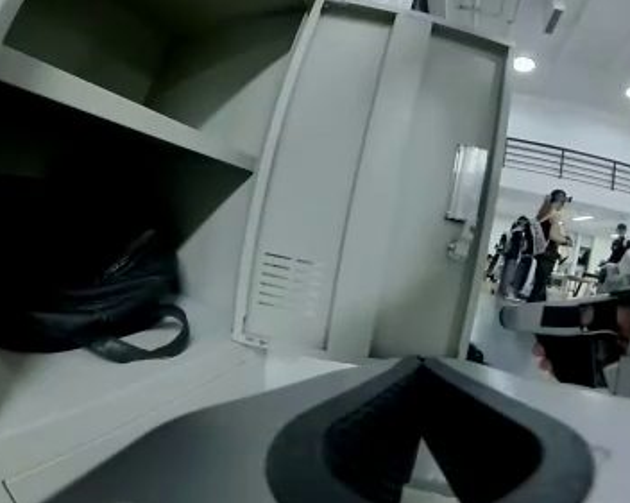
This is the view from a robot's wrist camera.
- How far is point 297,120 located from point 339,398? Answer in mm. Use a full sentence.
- The 3D distance between point 297,120 and point 339,398 comes to 273 millimetres.
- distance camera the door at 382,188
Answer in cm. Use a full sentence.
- Looking through the camera, the door at 382,188 is about 23.7 centimetres away.
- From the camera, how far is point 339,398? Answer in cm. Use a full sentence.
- In camera coordinates, point 339,398 has a depth of 7.4 centimetres.
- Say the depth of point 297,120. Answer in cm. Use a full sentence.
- The estimated depth of point 297,120 from the camera is 27.9 centimetres.
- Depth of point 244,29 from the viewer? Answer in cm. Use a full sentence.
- The camera is separated from point 244,29 by 36.7 centimetres.
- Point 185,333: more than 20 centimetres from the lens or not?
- Yes
